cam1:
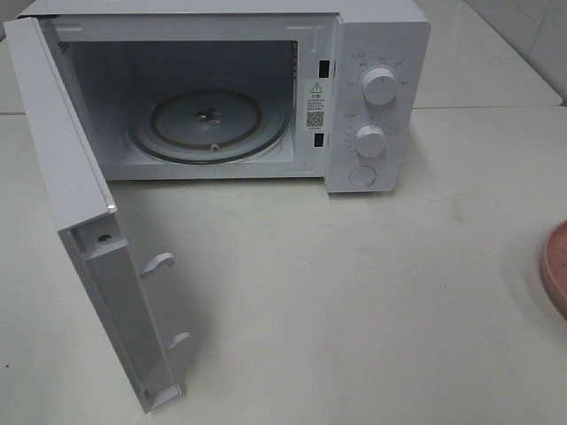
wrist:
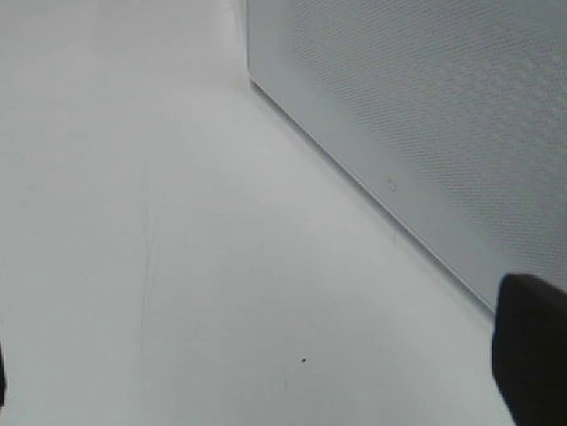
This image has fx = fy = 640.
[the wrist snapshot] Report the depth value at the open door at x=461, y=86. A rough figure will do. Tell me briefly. Looks like 332 mm.
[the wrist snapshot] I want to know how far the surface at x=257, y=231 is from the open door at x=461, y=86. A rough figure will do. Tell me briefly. Approximately 177 mm.
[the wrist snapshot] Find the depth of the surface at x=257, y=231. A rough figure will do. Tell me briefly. 447 mm or so.
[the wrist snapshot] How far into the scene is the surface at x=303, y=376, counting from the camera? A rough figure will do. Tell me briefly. Estimated at 383 mm.
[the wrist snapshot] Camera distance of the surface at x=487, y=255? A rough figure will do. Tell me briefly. The camera is 384 mm from the surface at x=487, y=255.
